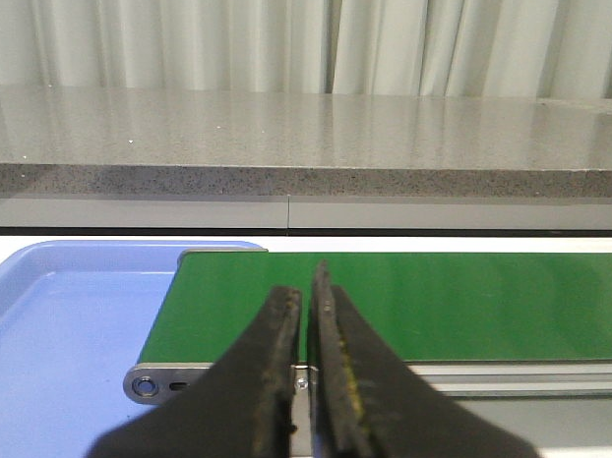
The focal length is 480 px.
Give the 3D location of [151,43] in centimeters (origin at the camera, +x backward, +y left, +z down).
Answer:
(-113.8, 36.9, -44.2)

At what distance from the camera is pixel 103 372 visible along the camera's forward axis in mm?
388

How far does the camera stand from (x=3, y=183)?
0.588m

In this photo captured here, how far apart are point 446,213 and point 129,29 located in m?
0.878

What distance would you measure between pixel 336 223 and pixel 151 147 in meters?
0.273

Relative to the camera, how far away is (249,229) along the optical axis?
0.636 metres

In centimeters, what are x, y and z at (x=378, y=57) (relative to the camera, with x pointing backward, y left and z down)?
(-115.1, -17.5, -41.5)

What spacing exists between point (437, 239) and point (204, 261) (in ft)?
1.092

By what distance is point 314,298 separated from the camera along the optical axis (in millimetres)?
115

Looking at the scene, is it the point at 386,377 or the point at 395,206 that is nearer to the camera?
the point at 386,377

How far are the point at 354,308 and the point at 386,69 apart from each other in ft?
3.765

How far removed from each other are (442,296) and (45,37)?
1130 mm

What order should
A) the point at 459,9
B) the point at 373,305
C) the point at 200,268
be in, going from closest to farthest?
the point at 373,305, the point at 200,268, the point at 459,9

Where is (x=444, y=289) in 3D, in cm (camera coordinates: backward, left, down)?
(-38.5, -10.9, 4.8)

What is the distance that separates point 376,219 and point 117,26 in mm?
849

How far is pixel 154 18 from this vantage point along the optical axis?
112.3 cm

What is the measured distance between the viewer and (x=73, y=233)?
626mm

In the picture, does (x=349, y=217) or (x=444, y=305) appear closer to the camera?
(x=444, y=305)

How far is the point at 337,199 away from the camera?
0.614m

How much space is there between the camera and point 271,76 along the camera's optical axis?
3.845 ft

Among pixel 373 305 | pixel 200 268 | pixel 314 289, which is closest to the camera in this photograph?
pixel 314 289

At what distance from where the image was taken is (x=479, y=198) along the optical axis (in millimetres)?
620
